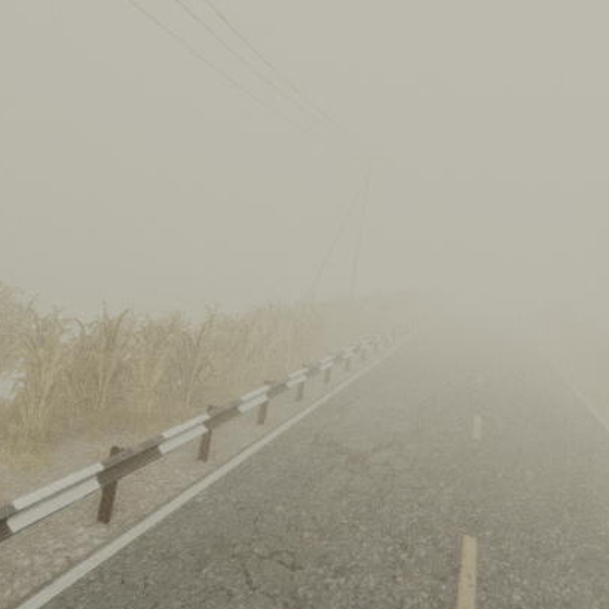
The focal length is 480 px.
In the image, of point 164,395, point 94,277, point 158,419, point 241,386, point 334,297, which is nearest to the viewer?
point 158,419

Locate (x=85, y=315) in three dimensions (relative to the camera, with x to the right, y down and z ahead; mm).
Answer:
(-9414, 302, 22776)

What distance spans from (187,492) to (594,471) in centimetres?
774

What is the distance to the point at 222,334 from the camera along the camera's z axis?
36.2 ft

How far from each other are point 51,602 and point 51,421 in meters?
4.14

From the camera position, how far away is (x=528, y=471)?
28.8ft

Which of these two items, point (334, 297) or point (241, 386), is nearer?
point (241, 386)

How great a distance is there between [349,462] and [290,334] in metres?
6.18

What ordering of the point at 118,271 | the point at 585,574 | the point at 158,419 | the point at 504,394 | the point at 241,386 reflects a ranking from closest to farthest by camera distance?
the point at 585,574 → the point at 158,419 → the point at 241,386 → the point at 504,394 → the point at 118,271

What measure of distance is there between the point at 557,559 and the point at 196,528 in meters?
4.48

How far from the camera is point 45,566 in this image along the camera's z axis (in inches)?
220

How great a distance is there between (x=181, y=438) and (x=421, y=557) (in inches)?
137

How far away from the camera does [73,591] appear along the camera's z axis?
16.6 feet

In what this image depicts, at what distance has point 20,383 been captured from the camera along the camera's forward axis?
478 inches

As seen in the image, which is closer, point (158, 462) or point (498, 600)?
point (498, 600)

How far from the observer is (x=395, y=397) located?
41.6 ft

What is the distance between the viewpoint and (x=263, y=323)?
580 inches

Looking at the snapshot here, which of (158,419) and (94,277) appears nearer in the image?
(158,419)

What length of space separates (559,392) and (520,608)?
1305cm
